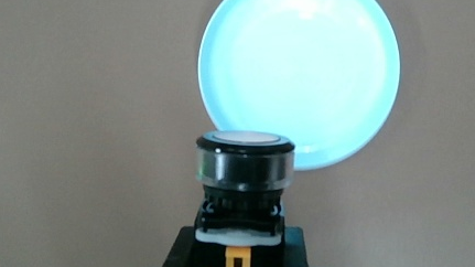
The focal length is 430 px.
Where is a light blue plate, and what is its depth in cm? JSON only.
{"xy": [301, 61], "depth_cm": 40.6}
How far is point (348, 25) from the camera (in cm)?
39.8
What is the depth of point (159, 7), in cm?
40.7
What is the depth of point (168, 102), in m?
0.420
